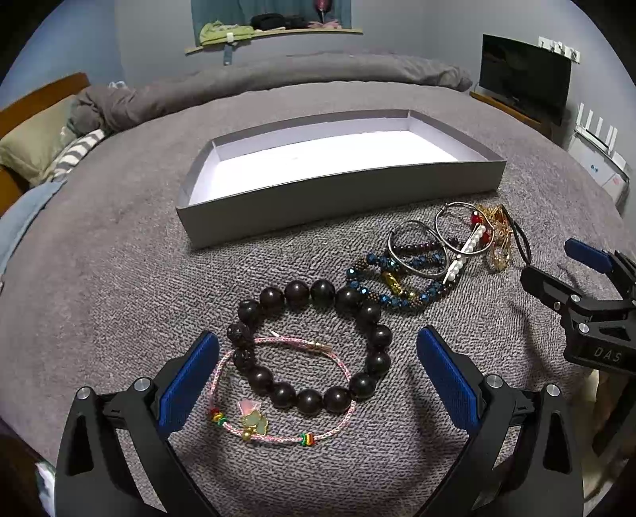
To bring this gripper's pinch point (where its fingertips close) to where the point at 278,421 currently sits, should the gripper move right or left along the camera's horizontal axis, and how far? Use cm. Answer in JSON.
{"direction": "left", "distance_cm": 2.1}

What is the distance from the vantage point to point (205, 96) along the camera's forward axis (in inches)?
25.21

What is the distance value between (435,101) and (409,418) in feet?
2.35

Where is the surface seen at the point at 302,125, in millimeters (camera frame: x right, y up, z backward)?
(-20, 180, -286)

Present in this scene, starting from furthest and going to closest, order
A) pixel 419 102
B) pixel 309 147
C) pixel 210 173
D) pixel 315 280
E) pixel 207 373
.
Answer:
pixel 419 102 → pixel 309 147 → pixel 210 173 → pixel 315 280 → pixel 207 373

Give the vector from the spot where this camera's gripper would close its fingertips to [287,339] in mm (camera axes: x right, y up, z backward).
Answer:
(-17, -7, -1)

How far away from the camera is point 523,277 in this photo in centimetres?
12.4

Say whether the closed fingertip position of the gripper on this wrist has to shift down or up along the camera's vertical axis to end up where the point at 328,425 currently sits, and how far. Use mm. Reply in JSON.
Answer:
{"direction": "down", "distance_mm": 51}

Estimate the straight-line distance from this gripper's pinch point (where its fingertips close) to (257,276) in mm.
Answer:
49

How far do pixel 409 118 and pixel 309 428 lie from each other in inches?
15.28

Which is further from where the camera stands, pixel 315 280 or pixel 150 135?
pixel 150 135

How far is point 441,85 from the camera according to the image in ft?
2.35

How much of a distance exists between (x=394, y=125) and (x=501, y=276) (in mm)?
265

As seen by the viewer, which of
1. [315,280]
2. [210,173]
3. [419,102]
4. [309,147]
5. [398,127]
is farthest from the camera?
[419,102]

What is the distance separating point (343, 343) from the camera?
0.447 ft

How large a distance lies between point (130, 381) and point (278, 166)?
245 mm

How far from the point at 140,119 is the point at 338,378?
106.3 cm

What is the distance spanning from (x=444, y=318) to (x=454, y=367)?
72 millimetres

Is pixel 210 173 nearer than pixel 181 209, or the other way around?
pixel 181 209

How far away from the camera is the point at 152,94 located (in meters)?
0.61

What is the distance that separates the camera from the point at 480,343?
126mm

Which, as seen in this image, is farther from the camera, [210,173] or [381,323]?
[210,173]

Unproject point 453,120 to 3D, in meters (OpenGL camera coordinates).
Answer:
(0.280, 0.294, -0.385)

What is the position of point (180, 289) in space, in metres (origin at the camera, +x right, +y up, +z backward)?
(-0.091, -0.018, -0.143)

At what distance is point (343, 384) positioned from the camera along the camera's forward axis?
0.407 ft

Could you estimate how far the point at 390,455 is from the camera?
0.09 meters

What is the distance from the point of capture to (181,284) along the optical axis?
5.74 inches
